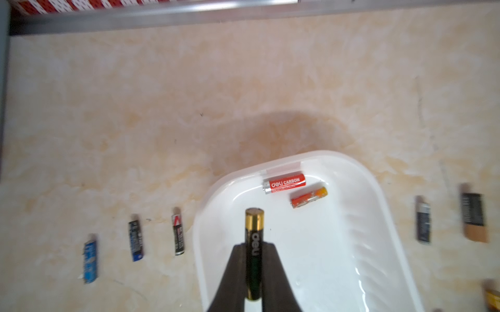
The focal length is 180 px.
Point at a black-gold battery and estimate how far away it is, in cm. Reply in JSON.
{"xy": [254, 213], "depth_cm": 9.6}
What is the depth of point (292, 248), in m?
0.205
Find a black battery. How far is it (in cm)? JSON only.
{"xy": [422, 207], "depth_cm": 20.6}
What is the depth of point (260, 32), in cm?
25.6
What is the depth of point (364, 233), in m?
0.203
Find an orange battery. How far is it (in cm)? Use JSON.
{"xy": [297, 202], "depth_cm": 20.5}
